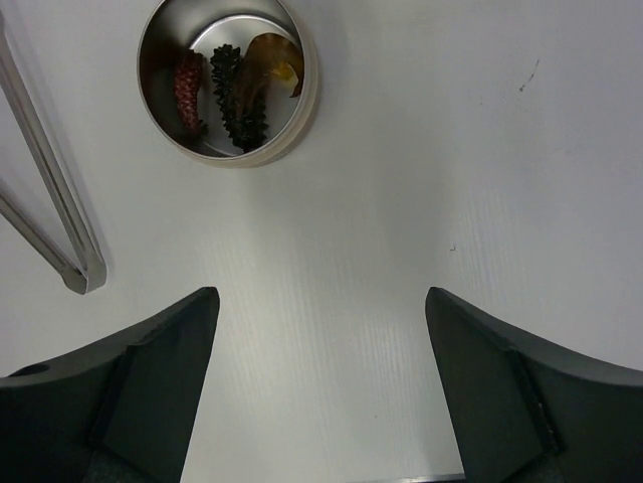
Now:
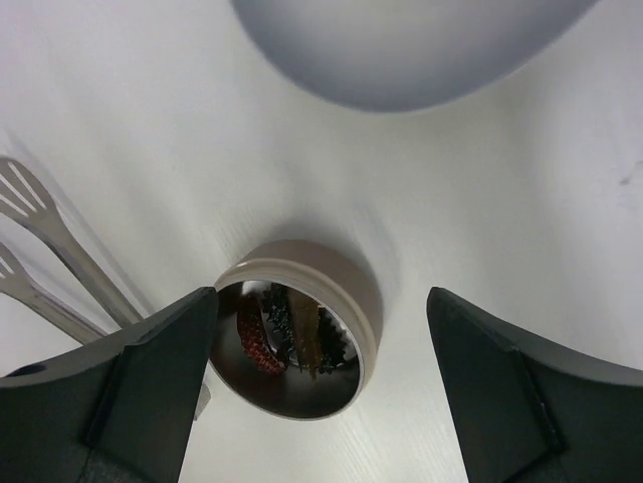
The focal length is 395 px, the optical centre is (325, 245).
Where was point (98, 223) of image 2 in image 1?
[49, 51]
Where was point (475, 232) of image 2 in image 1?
[416, 112]
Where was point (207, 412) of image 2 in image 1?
[94, 300]
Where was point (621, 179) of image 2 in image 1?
[522, 84]
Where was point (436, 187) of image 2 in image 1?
[393, 68]
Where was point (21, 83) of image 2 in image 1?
out of view
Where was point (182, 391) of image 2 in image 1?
on the gripper
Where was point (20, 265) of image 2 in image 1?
out of view
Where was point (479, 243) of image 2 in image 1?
[418, 122]
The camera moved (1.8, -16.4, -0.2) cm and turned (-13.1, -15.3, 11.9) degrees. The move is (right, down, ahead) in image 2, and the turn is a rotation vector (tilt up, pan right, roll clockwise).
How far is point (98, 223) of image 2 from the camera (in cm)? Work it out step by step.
In image 1: (49, 51)
Lens distortion: small
With the camera's turn undone = (49, 51) rotated by (13.1, 15.3, -11.9) degrees = (121, 18)
Disparity in y = 18 - 223 = -205 px
Pixels from centre = 18 - 245 = -227 px
Depth = (focal length * move down - pixels from centre * move ahead) / disparity = (395 * (-16.4) - (-227) * (-0.2)) / (-205) = (-6478 - 45.4) / (-205) = -6523.4 / (-205) = 31.8 cm
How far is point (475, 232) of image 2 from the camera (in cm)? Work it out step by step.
In image 1: (416, 112)
Lens distortion: small
With the camera's turn undone = (416, 112) rotated by (13.1, 15.3, -11.9) degrees = (509, -53)
Disparity in y = -53 - 232 = -285 px
Pixels from centre = -53 - 245 = -298 px
Depth = (focal length * move down - pixels from centre * move ahead) / disparity = (395 * (-16.4) - (-298) * (-0.2)) / (-285) = (-6478 - 59.6) / (-285) = -6537.6 / (-285) = 22.9 cm
